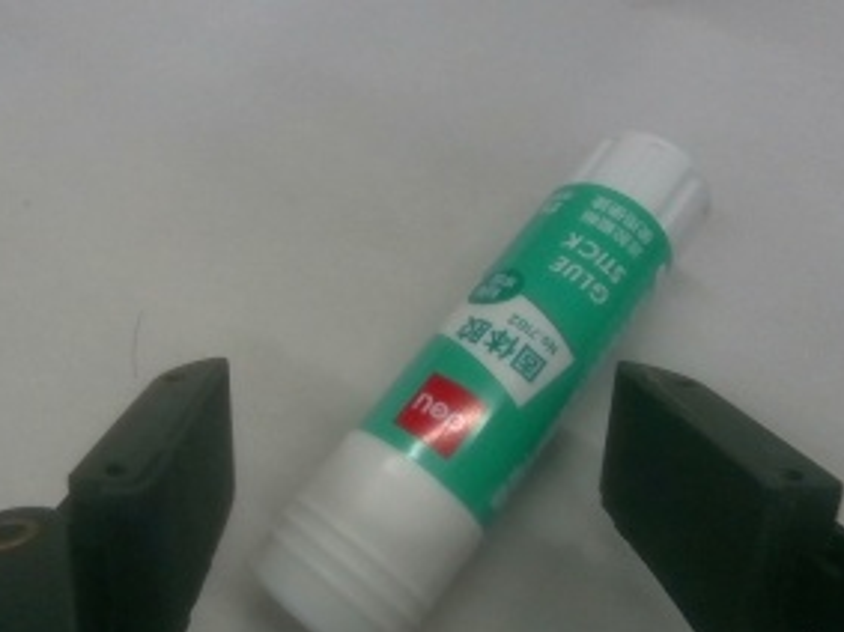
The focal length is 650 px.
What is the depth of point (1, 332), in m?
0.130
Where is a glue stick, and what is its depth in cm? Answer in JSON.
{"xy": [380, 529], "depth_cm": 8.7}
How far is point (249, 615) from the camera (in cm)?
10.7
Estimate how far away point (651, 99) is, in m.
0.144
